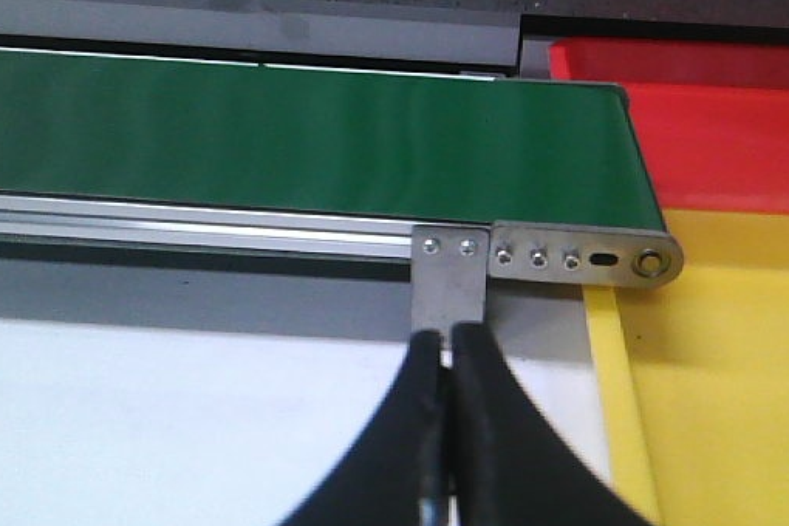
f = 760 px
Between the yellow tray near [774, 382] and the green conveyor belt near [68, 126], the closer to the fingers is the yellow tray.
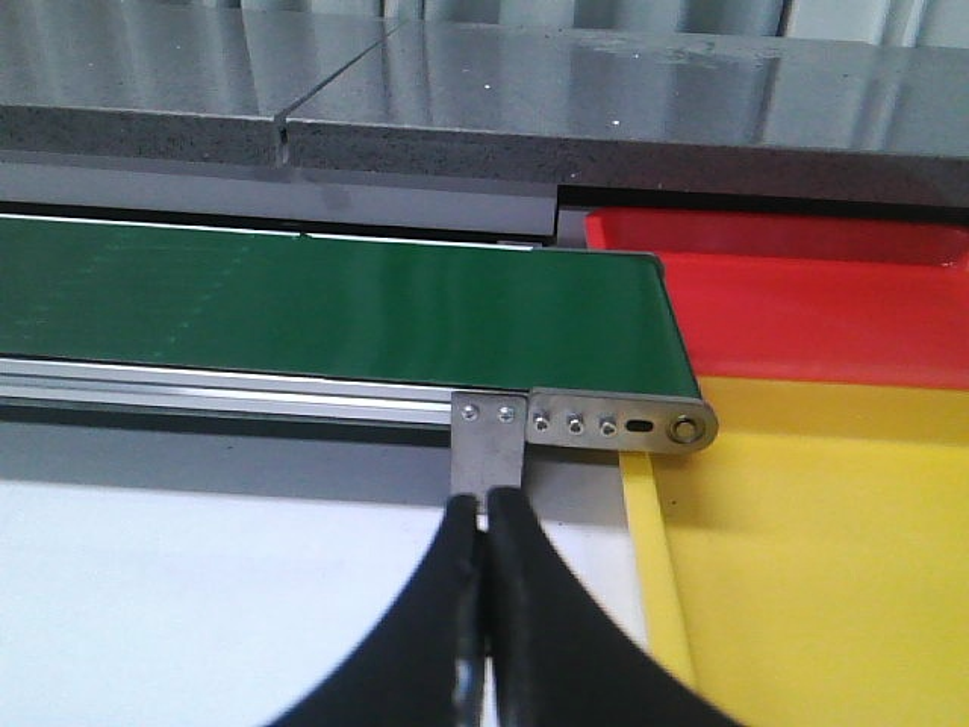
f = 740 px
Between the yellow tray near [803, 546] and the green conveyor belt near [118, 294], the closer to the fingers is the yellow tray.
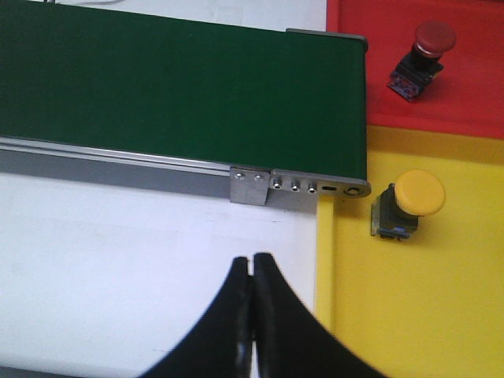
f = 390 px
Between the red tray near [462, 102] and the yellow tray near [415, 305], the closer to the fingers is the yellow tray.
